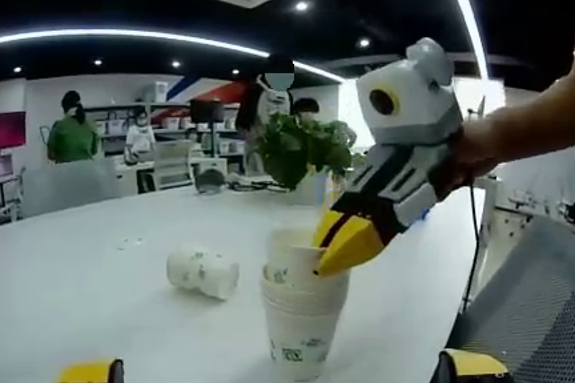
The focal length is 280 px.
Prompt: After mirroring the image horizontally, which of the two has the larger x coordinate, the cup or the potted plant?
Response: the cup

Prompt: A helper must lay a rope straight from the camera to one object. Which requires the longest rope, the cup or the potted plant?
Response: the potted plant

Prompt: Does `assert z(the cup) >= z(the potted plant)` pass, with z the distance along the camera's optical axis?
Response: no

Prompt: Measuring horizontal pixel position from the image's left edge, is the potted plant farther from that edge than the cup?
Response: yes

